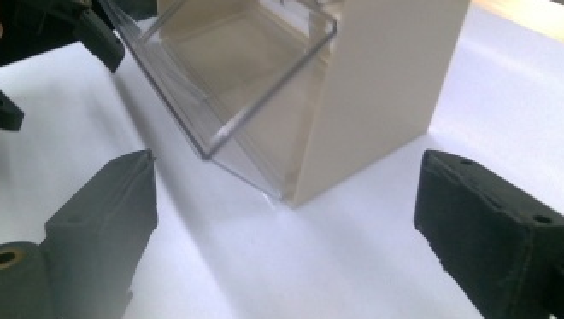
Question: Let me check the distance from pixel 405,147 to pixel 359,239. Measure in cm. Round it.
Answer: 9

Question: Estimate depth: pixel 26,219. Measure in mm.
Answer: 258

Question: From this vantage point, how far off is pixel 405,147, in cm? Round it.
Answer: 28

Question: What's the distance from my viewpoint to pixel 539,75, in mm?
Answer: 325

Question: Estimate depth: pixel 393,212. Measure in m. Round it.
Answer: 0.25

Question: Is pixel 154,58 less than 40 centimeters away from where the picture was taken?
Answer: Yes

